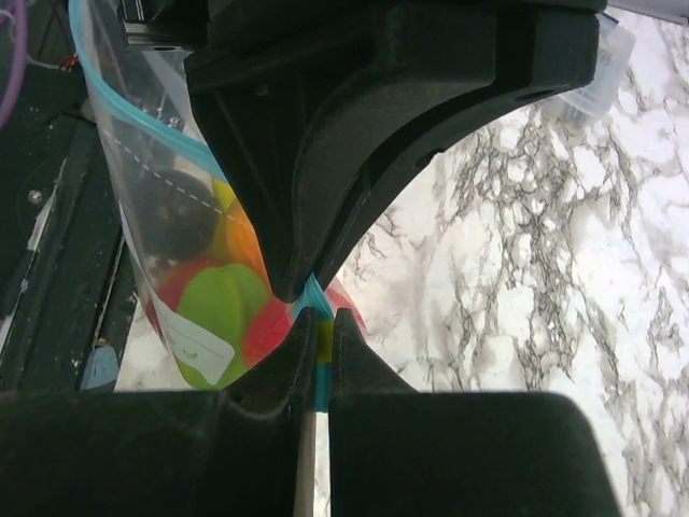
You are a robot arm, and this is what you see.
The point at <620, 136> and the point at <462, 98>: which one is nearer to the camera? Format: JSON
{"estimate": "point at <462, 98>"}
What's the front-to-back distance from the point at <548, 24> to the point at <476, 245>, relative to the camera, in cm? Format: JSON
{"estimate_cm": 37.1}
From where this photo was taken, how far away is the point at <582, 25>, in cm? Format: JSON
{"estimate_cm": 7.5}
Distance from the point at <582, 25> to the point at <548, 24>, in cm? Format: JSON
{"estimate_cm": 1.1}
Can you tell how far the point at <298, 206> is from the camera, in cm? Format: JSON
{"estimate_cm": 10.8}
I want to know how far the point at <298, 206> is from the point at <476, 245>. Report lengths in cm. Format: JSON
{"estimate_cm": 36.4}
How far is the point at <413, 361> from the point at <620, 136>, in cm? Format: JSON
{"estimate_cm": 39.1}
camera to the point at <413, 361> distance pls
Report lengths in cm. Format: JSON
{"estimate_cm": 39.6}
